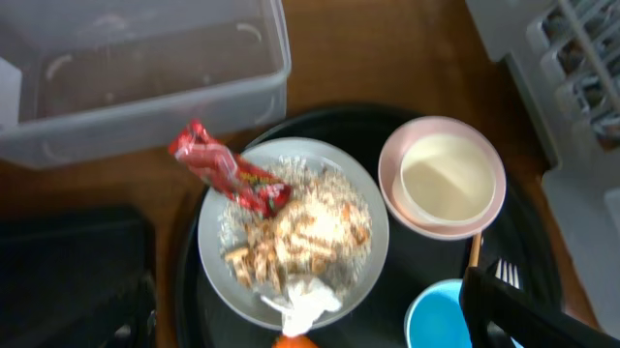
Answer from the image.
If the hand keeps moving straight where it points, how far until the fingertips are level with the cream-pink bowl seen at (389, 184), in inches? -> 7.7 in
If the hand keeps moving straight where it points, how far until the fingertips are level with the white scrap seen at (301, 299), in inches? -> 5.7 in
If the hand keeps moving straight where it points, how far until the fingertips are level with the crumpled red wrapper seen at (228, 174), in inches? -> 5.5 in
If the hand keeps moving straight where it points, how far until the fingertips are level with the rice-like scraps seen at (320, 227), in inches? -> 7.2 in
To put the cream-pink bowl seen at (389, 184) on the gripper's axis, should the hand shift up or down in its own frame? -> Down
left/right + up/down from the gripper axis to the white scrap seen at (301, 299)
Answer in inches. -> Left 0.3 in, down 6.5 in
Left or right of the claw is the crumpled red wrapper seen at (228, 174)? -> Left
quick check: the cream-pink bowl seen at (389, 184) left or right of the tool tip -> Right
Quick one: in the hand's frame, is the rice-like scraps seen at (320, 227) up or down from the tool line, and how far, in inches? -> Down 4.3 in
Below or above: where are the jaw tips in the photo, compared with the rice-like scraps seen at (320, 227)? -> Below
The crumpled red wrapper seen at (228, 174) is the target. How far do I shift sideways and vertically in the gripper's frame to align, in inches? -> Left 2.4 in, down 1.2 in
